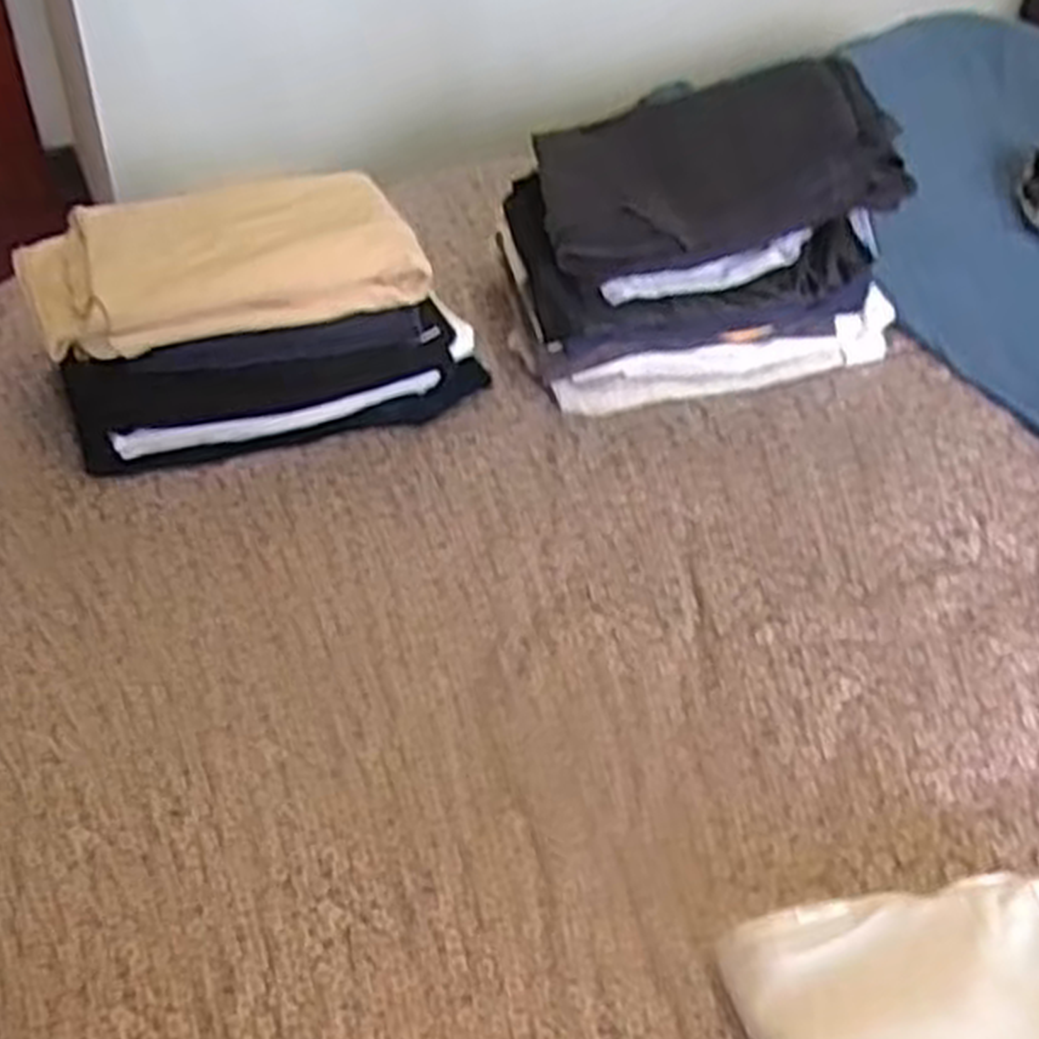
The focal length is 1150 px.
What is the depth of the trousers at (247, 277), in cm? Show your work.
Edge pixels: (24, 296), (416, 236)
Real span: about 28.8 cm
Apparent span = sqrt((416 - 24)^2 + (296 - 236)^2) = 397 px
Depth = focal length * real span / apparent span = 1150 * 28.8 / 397 = 83.4 cm
